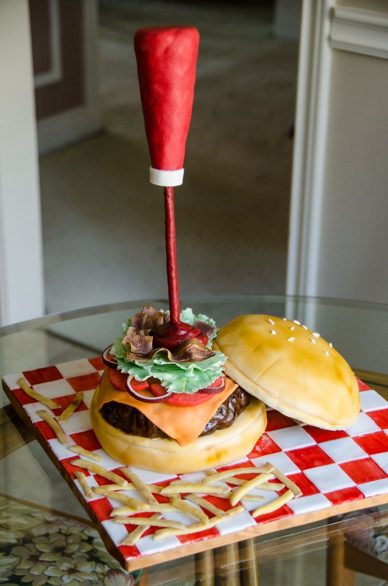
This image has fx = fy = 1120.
distance the orange cheese slice seen at (x=169, y=413) to the burger patty seen at (x=152, y=431) (m) ... 0.03
the orange cheese slice seen at (x=169, y=413) range from camera (m) ... 1.23
the burger patty distance to camera (m) ... 1.25
measured distance the bottom bun seen at (x=176, y=453) to the gravity-defying hamburger cake seen at (x=185, y=350) (m) ... 0.12
the gravity-defying hamburger cake seen at (x=185, y=350) depth (from camera) (m) ... 1.22
